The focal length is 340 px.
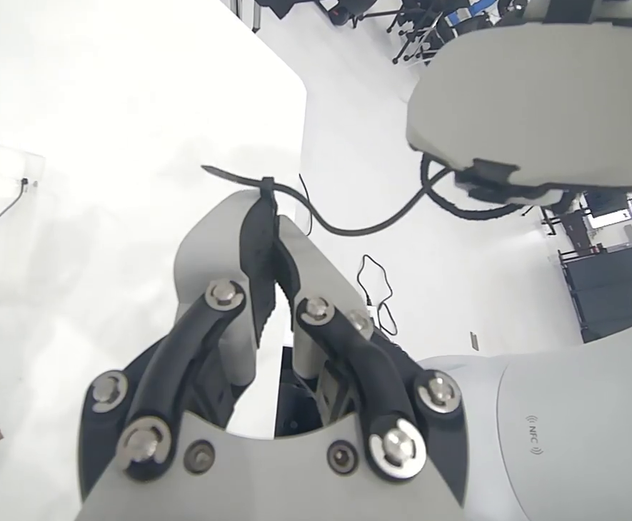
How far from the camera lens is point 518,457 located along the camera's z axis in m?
0.40

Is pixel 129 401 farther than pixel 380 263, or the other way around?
pixel 380 263

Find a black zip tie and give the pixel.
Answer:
(236,177)

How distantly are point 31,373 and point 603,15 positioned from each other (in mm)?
330

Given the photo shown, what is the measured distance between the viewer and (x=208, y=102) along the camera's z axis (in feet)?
1.28

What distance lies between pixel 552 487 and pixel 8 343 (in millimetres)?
494

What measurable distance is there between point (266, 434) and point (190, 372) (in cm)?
30.8

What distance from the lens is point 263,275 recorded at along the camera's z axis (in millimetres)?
113

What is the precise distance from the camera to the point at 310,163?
1855 millimetres

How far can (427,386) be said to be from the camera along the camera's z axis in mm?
81

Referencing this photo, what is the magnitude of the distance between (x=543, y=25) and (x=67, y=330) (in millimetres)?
304

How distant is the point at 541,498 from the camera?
0.38 m

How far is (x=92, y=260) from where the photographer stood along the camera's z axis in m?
0.26

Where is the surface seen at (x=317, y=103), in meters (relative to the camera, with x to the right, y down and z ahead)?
(0.016, -0.978, 2.043)

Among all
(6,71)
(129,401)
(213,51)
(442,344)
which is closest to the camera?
(129,401)

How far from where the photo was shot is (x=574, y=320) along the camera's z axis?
534.0cm

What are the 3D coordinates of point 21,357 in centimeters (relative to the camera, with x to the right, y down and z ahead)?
(-19.6, 6.7, 20.8)

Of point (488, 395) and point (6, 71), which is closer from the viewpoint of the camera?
point (6, 71)
